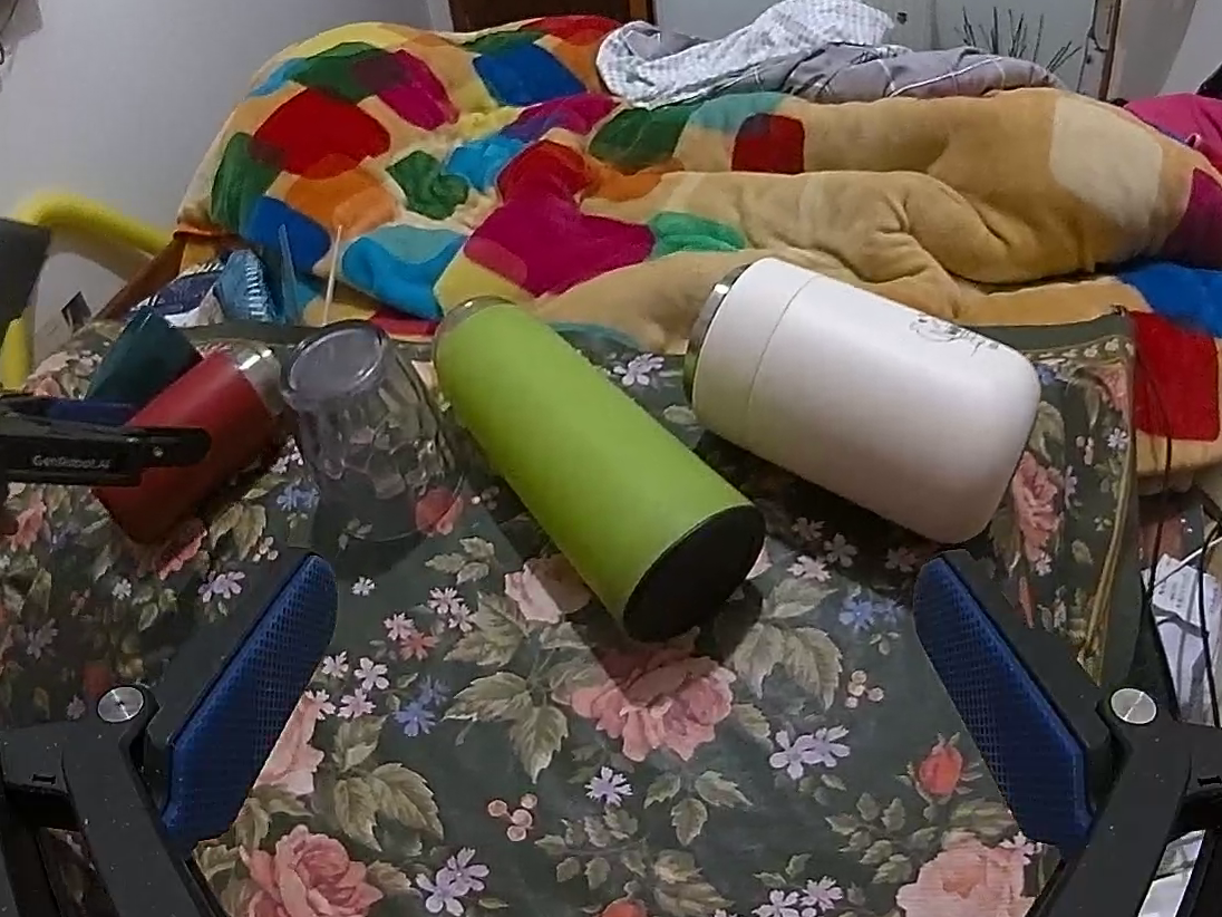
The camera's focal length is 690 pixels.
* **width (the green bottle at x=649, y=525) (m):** 0.059
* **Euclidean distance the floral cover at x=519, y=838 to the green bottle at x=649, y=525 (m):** 0.124
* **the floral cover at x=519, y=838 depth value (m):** 0.200
